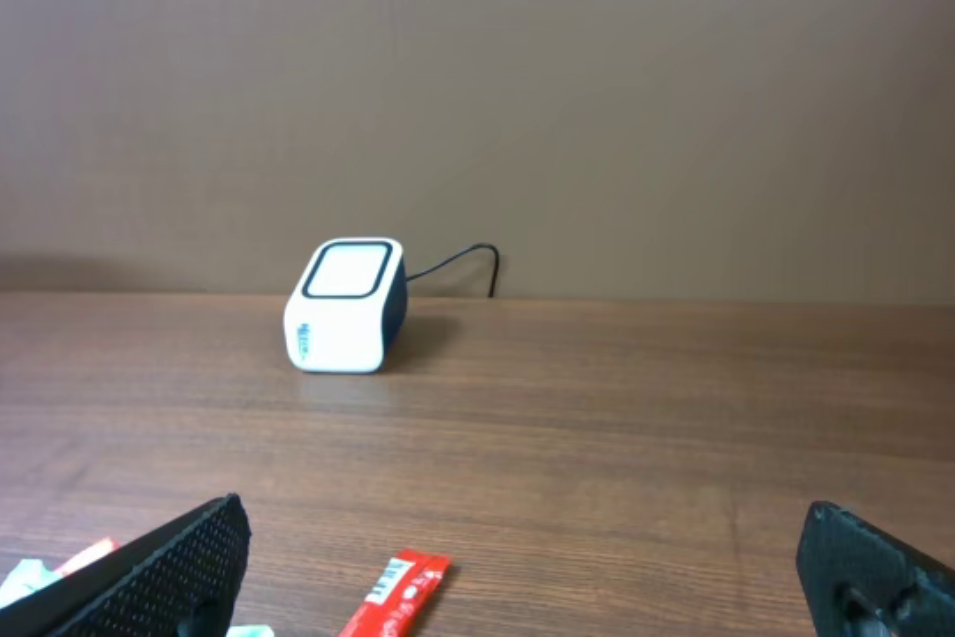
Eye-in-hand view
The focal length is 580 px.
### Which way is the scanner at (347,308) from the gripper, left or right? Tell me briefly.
The scanner at (347,308)? left.

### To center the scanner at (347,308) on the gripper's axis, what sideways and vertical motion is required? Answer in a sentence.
Go 6.1 in to the left and 5.0 in down.

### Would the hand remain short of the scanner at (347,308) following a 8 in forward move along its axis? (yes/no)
Yes.

